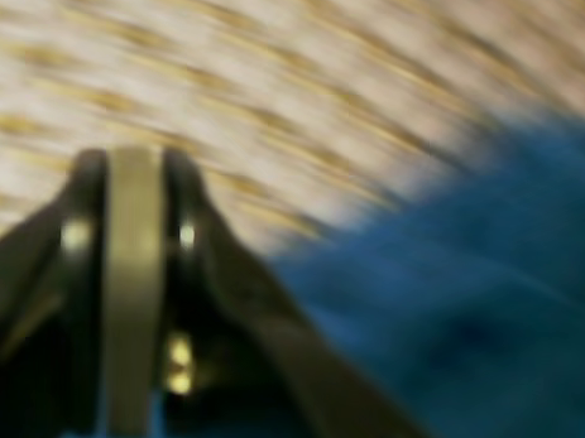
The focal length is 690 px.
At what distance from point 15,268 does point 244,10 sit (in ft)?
0.640

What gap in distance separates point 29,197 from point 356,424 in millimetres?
171

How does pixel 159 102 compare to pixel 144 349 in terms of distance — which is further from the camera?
pixel 159 102

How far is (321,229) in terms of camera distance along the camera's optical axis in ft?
0.866

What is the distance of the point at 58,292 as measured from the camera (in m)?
0.087

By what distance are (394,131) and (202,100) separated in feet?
0.265

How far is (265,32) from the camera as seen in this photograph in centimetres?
26.3

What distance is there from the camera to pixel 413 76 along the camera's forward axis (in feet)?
0.966

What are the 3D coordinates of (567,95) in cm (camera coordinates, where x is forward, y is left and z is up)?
(33.3, -11.3, 5.3)

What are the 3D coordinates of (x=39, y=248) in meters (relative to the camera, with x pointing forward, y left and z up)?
(0.089, 0.034, -0.004)

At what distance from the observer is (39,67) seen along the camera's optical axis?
21.7cm

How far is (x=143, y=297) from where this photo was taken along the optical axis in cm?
9.3

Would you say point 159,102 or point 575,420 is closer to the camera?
point 159,102

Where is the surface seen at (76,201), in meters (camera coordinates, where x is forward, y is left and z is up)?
(0.097, 0.031, 0.003)

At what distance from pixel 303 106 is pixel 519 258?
10.5cm

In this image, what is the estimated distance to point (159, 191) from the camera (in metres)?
0.100

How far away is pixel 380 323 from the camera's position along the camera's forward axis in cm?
25.8

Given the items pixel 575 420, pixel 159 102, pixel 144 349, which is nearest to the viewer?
pixel 144 349

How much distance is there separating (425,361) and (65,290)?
0.195 metres

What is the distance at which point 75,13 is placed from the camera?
8.88 inches

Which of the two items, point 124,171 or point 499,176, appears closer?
point 124,171

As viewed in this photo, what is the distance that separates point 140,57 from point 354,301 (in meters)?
0.115

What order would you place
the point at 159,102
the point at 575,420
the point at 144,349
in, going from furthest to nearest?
the point at 575,420
the point at 159,102
the point at 144,349
